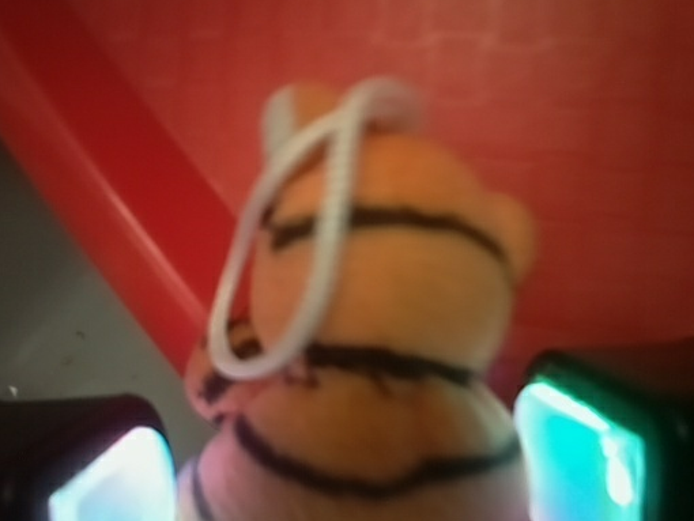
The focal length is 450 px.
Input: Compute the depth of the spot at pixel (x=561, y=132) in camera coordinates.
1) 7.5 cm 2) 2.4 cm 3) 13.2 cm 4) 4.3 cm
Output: 1
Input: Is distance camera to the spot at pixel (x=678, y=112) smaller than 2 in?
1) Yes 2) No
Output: 2
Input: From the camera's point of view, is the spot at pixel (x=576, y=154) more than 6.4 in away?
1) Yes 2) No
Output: 2
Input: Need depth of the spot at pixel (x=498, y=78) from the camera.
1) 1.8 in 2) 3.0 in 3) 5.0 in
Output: 2
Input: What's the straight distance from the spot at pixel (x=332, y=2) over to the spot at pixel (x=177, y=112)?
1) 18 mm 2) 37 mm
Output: 2
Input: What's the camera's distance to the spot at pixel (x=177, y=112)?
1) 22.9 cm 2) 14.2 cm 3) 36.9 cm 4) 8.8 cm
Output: 4
